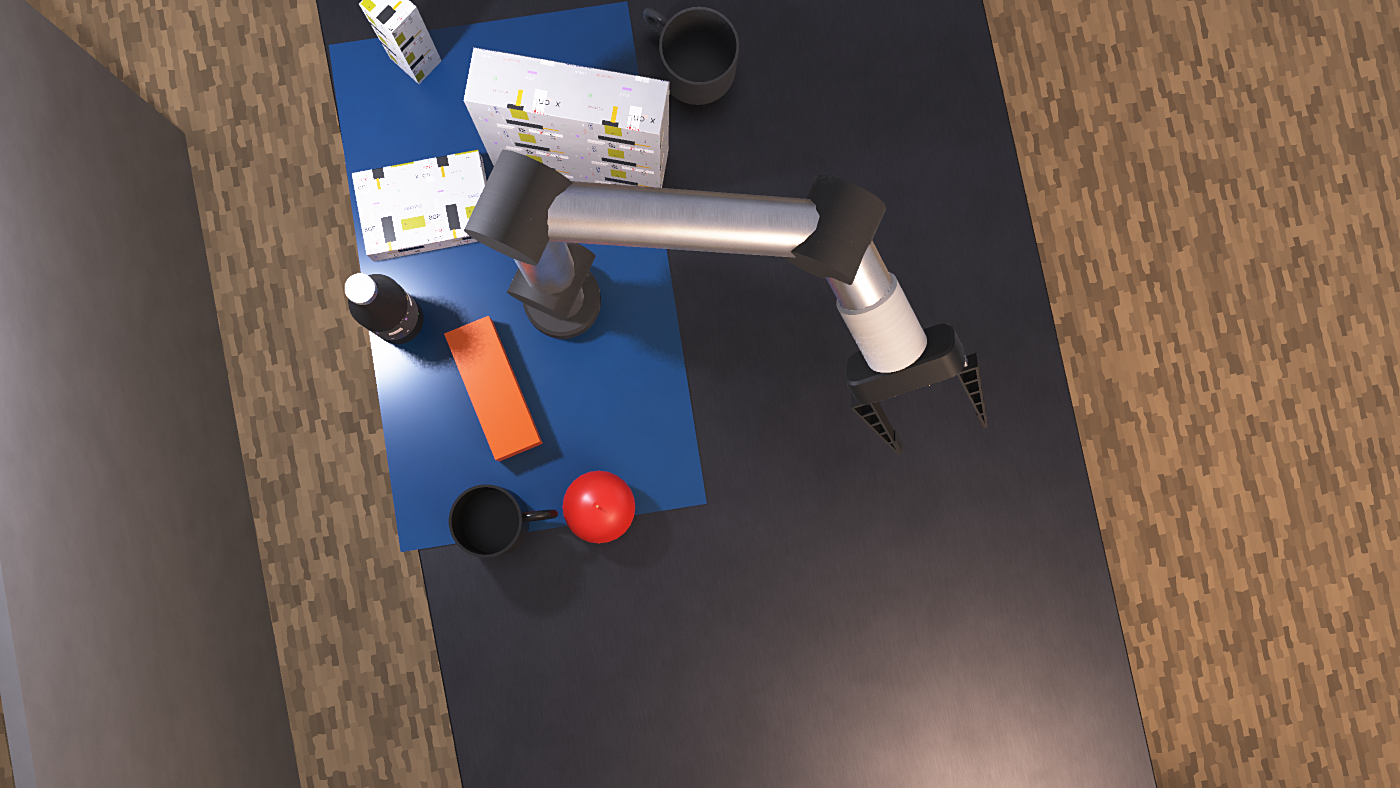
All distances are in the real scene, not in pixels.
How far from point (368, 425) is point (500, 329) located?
0.766m

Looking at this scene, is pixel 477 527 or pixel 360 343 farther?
pixel 360 343

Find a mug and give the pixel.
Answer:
(491,520)

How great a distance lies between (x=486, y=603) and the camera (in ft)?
5.936

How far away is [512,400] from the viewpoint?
1786 millimetres

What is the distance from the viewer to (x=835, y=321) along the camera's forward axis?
1.848 meters

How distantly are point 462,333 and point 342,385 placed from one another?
80.4cm

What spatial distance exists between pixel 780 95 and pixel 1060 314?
2.906 feet

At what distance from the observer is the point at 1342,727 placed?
2.524 metres

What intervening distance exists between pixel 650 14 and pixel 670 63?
7.9cm

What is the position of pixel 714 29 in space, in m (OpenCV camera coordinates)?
(0.017, -0.426, 1.847)

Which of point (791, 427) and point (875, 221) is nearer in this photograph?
point (875, 221)

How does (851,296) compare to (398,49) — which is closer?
(851,296)

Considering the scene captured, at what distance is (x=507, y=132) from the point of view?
1663mm

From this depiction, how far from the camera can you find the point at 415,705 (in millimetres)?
2492

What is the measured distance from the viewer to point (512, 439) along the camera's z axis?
1782 mm

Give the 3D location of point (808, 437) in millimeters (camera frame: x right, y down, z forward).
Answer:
(126, 51, 1835)

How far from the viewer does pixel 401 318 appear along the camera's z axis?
1.709 m
